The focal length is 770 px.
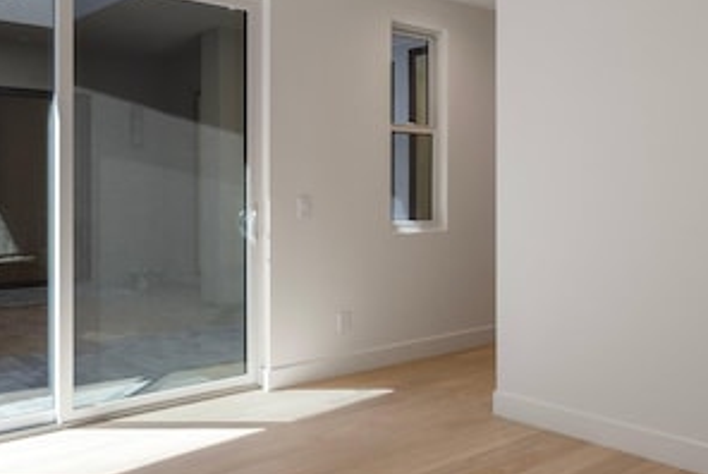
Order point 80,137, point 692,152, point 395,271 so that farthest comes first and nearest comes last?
point 395,271
point 80,137
point 692,152

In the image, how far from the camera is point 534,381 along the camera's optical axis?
3.84 metres

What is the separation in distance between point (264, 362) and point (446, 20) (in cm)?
261

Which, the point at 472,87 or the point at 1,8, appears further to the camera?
the point at 472,87

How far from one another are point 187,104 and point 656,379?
269cm

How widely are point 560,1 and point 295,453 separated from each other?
7.87ft

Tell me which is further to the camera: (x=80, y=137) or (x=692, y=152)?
(x=80, y=137)

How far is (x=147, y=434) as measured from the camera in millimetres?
3688

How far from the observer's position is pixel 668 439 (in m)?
3.32

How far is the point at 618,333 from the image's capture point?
3488 millimetres

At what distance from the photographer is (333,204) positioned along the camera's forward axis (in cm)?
468

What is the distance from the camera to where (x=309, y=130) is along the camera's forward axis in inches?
178

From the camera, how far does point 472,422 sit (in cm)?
384

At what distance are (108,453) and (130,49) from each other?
1981 millimetres

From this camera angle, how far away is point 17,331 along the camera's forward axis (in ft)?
12.2

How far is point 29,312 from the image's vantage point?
3.72m

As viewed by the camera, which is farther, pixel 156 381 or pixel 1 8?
pixel 156 381

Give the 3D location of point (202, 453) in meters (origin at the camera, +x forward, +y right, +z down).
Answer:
(3.42, -0.66, 0.93)

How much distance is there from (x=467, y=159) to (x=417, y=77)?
67cm

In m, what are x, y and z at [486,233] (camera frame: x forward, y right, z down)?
(5.60, 0.96, -0.04)

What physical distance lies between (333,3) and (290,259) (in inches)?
61.7

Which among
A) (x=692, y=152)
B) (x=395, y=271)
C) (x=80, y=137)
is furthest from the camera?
(x=395, y=271)

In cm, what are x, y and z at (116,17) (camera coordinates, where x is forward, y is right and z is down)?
(385, -123, -113)
